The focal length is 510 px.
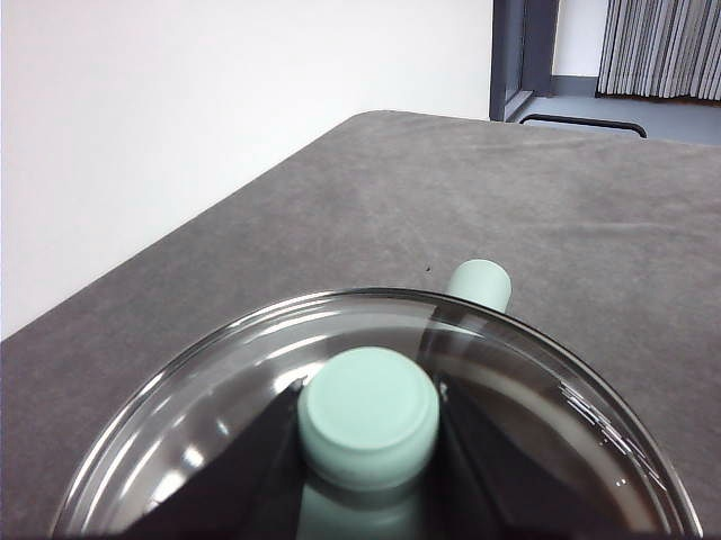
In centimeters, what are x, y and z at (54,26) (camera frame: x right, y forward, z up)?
(-25.7, 41.9, 20.0)

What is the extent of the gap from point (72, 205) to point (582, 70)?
3098mm

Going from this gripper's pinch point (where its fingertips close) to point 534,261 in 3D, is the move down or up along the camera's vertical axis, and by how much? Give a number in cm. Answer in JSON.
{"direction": "up", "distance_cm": 3.8}

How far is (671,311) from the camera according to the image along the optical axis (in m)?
0.402

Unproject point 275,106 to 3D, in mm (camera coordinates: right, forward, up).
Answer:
(-120, 657, 211)

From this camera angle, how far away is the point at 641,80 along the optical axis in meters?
2.835

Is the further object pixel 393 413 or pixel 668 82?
pixel 668 82

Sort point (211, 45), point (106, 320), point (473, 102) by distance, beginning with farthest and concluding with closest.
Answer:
1. point (473, 102)
2. point (211, 45)
3. point (106, 320)

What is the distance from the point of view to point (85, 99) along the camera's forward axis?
1.485 feet

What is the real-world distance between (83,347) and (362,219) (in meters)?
0.286

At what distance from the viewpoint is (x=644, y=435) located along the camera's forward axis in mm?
133

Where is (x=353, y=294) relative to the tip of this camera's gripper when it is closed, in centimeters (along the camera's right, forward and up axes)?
(-0.6, 4.7, 2.2)

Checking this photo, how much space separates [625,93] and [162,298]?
3129mm

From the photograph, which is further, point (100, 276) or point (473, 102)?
point (473, 102)

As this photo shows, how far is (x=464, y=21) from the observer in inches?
43.35

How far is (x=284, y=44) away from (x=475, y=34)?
68.2cm

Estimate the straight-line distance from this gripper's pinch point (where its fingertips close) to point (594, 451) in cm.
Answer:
6.4

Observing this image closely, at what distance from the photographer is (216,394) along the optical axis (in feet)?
0.503

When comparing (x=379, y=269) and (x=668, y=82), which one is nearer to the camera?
(x=379, y=269)

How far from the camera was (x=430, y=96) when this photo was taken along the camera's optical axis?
1039mm

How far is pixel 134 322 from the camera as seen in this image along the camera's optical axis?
0.442 m

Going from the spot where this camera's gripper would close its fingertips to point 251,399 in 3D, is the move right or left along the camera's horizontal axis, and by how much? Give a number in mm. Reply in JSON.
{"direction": "left", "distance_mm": 37}

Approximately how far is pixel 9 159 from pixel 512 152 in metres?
0.537

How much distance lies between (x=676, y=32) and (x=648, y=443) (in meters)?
3.181

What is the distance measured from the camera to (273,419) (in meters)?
0.099

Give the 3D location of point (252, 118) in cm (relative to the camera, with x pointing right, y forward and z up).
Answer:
(-14.2, 62.9, 18.7)

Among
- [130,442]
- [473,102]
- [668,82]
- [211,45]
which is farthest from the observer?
[668,82]
